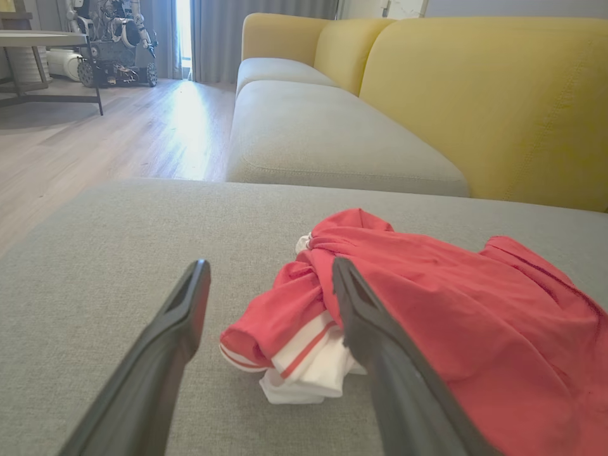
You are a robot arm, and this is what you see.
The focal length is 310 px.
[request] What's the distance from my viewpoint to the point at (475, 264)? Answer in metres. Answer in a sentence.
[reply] The depth is 0.276 m.
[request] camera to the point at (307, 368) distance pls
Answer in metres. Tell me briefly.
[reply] Roughly 0.172 m from the viewpoint.
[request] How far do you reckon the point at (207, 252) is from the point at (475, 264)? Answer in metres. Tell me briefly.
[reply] About 0.248 m, straight-line.
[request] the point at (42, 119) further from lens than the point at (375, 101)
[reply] yes
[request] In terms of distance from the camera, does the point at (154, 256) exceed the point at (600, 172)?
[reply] no
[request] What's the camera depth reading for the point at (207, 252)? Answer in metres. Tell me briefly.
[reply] About 0.314 m.
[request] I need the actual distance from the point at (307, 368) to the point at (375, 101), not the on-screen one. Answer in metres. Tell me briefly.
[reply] Straight line: 1.457 m.
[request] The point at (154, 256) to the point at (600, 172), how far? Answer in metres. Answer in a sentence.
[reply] They're about 0.909 m apart.
